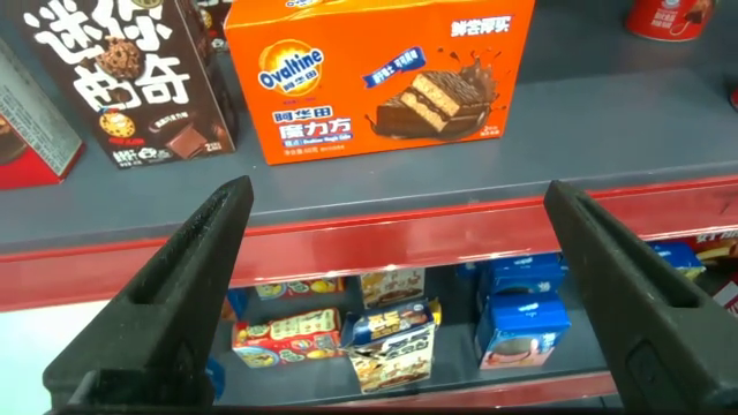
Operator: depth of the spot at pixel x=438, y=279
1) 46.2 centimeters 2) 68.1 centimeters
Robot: 2
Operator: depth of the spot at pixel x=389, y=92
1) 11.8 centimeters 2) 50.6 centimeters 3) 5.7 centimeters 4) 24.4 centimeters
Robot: 4
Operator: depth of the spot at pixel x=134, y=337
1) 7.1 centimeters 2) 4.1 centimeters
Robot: 1
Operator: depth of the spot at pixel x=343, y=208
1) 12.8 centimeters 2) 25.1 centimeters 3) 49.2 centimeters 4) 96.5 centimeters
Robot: 2
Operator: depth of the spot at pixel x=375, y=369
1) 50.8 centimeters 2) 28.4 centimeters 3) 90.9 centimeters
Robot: 1
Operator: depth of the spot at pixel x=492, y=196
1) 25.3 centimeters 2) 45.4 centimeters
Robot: 1
